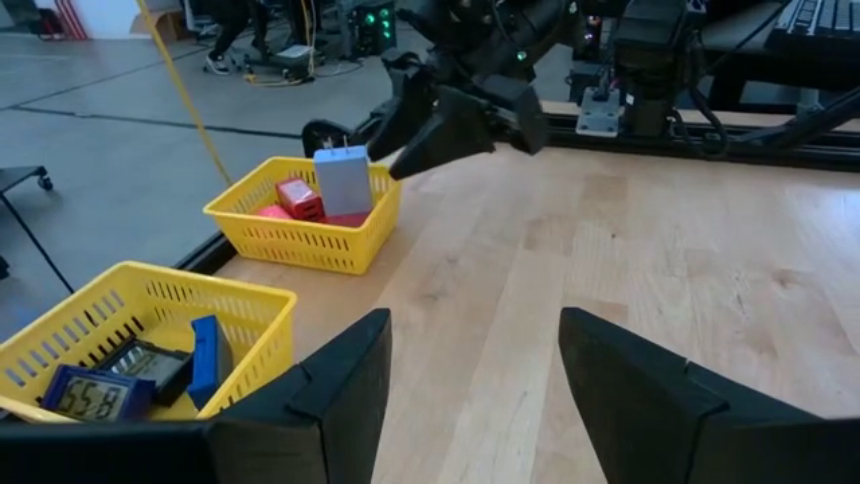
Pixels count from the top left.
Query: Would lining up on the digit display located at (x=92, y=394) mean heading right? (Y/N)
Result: N
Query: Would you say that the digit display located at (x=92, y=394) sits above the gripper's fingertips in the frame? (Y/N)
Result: N
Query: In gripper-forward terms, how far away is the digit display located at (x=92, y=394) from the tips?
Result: 11.3 cm
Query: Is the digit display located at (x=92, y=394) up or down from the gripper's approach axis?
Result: down
